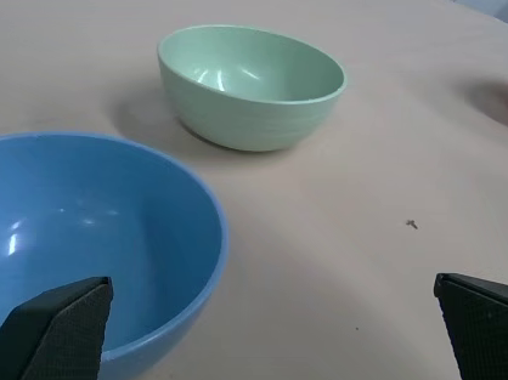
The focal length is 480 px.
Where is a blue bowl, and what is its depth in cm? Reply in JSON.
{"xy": [3, 220], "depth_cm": 22.5}
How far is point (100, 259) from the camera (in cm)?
22.7
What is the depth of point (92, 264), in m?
0.225
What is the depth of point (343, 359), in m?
0.211
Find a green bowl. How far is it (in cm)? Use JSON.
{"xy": [261, 86], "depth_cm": 38.7}
